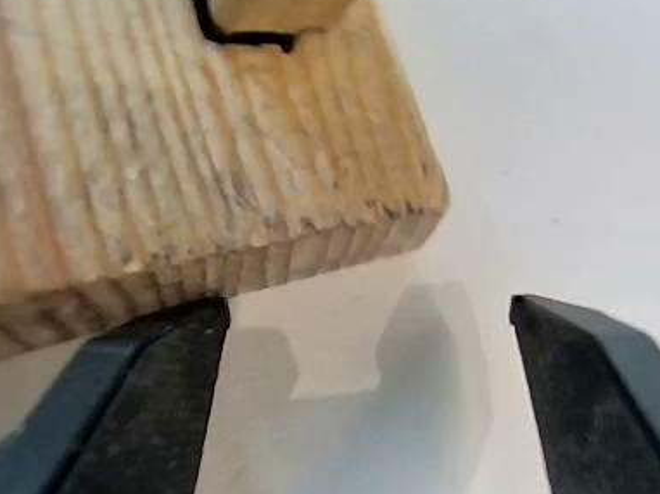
(1) Tell me the distance from the viewpoint to the spot at [182, 392].
[A] 3.0 inches
[B] 5.3 inches
[C] 1.7 inches
Solution: [A] 3.0 inches
(2) Estimate how far from the lens the spot at [230, 330] is.
[A] 4.1 inches
[B] 2.6 inches
Solution: [A] 4.1 inches
(3) dist the spot at [182, 392] to the spot at [410, 315]?
[A] 1.4 inches
[B] 0.9 inches
[C] 0.6 inches
[D] 2.1 inches
Solution: [D] 2.1 inches
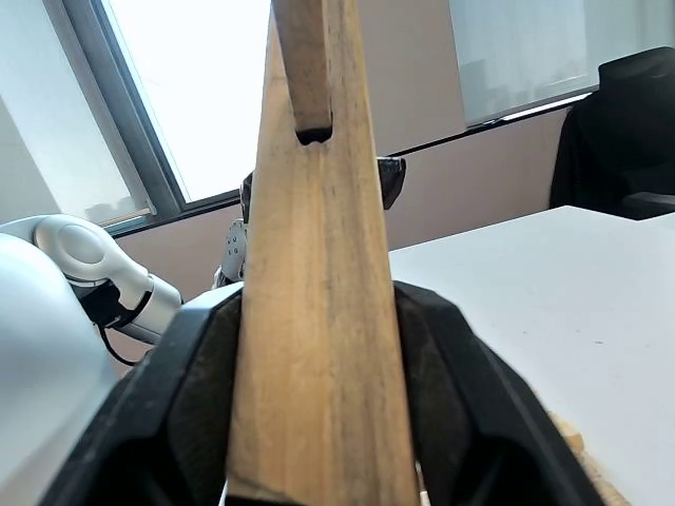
(4) Tell me the distance from the viewpoint to the spot at [581, 372].
[A] 13.8 inches
[B] 24.8 inches
Solution: [A] 13.8 inches
(5) Estimate how far from the lens the spot at [265, 119] is.
[A] 4.2 inches
[B] 8.6 inches
Solution: [A] 4.2 inches
(6) dist the spot at [555, 265] to the spot at [447, 353]?
[A] 25.0 inches
[B] 16.8 inches
[C] 11.3 inches
[D] 7.6 inches
Solution: [A] 25.0 inches
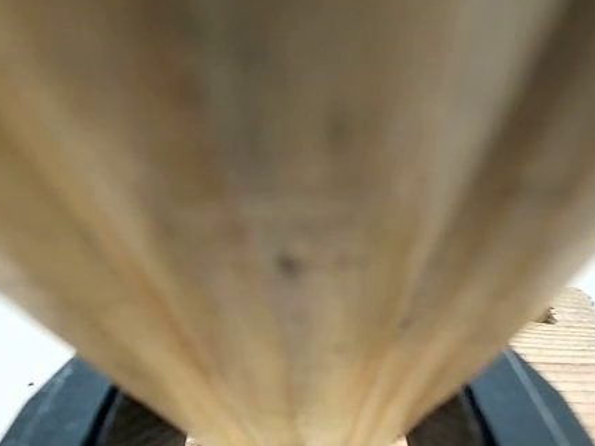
(7) Tell me the distance from the viewpoint to the spot at [482, 165].
[A] 5.3 inches
[B] 1.7 inches
[C] 3.0 inches
Solution: [B] 1.7 inches
(8) Estimate how far from the lens the spot at [563, 171] is.
[A] 3.5 inches
[B] 1.7 inches
[C] 0.8 inches
Solution: [B] 1.7 inches
(9) dist the spot at [51, 176] to the spot at [398, 196]?
[A] 1.4 inches
[B] 2.4 inches
Solution: [A] 1.4 inches
